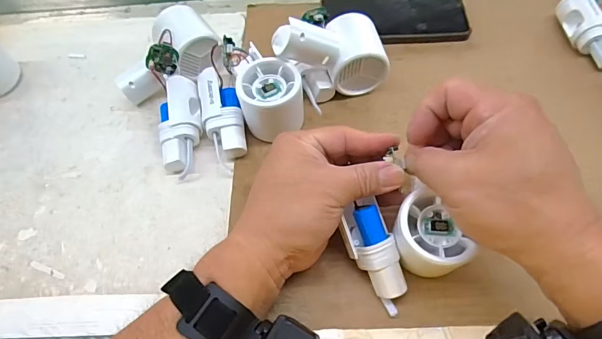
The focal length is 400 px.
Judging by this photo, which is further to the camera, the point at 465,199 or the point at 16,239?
the point at 16,239

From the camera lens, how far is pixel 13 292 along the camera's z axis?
0.329m

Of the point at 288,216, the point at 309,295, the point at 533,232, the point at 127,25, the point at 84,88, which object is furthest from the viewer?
the point at 127,25

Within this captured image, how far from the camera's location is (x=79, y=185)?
38.1 centimetres

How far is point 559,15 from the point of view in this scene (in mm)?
436

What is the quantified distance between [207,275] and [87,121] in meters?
0.258

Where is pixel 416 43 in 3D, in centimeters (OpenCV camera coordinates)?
(12.8, -14.0, 44.6)

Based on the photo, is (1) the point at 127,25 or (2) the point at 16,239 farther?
(1) the point at 127,25

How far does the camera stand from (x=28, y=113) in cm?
42.6

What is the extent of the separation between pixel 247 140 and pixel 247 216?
0.126 metres

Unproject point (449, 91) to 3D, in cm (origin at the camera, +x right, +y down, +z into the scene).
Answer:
(9.2, -4.8, 24.7)

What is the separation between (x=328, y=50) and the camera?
1.202 feet

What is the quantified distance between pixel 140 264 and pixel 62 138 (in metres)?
0.172

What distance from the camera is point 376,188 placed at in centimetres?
28.4

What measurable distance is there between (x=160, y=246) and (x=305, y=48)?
213 millimetres

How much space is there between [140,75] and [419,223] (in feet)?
1.012

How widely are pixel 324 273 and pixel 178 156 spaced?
6.62 inches

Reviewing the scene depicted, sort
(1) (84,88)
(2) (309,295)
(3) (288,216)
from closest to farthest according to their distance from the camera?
(3) (288,216), (2) (309,295), (1) (84,88)

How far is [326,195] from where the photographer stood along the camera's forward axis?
265 mm

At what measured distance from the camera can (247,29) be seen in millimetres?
478

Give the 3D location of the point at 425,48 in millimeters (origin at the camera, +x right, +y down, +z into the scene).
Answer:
(137, -133, 441)

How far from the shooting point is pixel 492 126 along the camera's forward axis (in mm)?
225

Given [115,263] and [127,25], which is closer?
[115,263]
